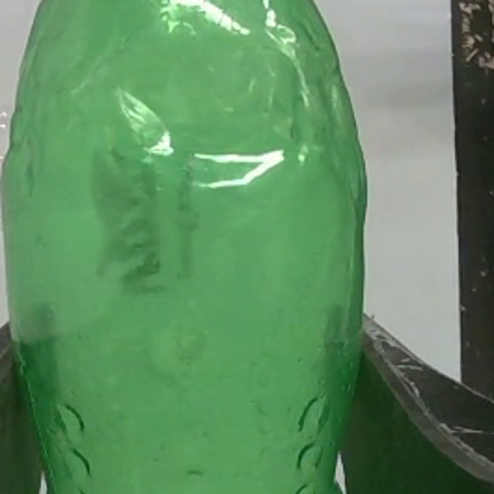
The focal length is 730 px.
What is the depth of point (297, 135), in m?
0.100
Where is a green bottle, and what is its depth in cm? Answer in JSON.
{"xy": [187, 192], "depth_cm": 9.5}
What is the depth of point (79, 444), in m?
0.106
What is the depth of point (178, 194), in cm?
9.5
